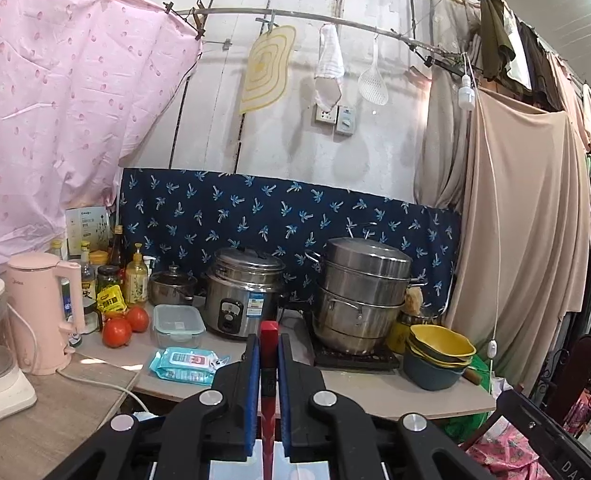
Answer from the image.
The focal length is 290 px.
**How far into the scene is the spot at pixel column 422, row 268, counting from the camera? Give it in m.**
Roughly 1.121 m.

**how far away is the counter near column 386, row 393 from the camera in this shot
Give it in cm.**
About 69.7 cm from the camera.

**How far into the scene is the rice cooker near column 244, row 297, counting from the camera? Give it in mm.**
Estimated at 830 mm.

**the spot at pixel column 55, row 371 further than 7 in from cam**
yep

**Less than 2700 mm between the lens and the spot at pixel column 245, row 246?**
yep

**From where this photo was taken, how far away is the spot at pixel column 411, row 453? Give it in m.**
0.047 m or so.

